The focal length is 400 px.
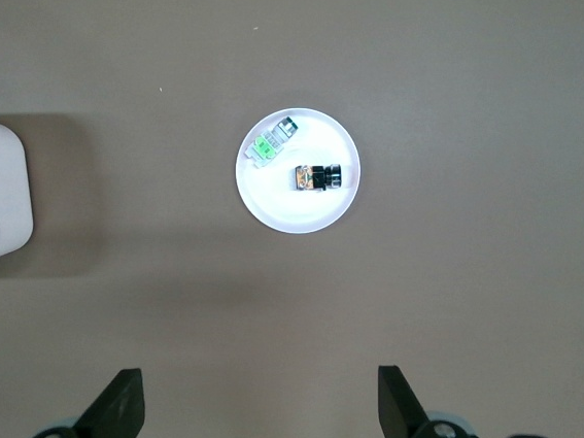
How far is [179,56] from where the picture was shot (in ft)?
1.944

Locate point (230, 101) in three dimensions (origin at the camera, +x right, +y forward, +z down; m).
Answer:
(-0.093, 0.599, -0.176)

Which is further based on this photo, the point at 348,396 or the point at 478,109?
the point at 348,396

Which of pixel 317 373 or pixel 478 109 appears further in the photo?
pixel 317 373

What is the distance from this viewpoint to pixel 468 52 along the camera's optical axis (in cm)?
58.6

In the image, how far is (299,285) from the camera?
63.0cm

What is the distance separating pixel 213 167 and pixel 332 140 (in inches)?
7.24

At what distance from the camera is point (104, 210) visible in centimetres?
62.1

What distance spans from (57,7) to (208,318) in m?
0.521

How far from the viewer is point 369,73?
23.30 inches

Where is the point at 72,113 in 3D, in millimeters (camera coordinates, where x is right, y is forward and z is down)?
(-335, 604, -160)

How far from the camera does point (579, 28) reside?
580mm

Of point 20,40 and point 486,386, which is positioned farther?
point 486,386

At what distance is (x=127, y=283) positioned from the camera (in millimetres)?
634

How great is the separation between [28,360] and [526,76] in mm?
906

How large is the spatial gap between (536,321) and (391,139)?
371 millimetres

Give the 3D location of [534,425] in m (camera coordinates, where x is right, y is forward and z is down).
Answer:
(0.402, 0.651, 0.342)

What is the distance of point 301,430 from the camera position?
2.162 feet

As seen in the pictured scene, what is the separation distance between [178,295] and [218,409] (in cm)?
20.7

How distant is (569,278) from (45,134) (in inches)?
33.23

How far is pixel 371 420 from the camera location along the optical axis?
65.5 centimetres
